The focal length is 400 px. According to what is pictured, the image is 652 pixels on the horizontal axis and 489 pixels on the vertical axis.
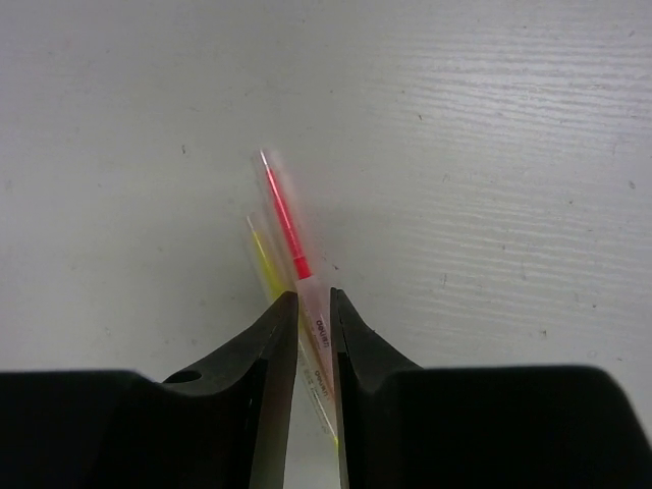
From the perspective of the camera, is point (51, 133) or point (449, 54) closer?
point (449, 54)

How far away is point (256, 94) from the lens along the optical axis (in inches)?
6.28

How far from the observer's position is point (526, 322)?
160 mm

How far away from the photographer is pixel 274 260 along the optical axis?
0.556 ft

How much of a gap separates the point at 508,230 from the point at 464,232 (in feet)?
0.055

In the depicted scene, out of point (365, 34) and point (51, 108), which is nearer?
point (365, 34)

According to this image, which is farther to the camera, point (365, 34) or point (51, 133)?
point (51, 133)

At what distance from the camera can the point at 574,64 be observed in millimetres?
141

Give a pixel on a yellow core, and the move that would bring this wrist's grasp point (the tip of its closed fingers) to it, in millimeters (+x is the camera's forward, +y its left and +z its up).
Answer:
(266, 260), offset (21, 21, 14)

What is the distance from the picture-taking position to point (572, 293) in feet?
0.509

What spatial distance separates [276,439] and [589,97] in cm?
15.2

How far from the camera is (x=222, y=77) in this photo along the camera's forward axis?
16.0 centimetres

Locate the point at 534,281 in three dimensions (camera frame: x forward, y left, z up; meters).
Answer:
(0.157, -0.081, -0.013)

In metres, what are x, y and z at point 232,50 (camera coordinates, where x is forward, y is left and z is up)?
(0.158, 0.038, 0.078)

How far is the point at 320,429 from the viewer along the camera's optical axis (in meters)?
0.182

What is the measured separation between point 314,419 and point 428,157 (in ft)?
0.406

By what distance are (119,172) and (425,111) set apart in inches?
5.15

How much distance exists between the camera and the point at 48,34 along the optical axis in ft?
0.551

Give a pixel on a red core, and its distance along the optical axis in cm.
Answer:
(287, 227), 16.5 cm
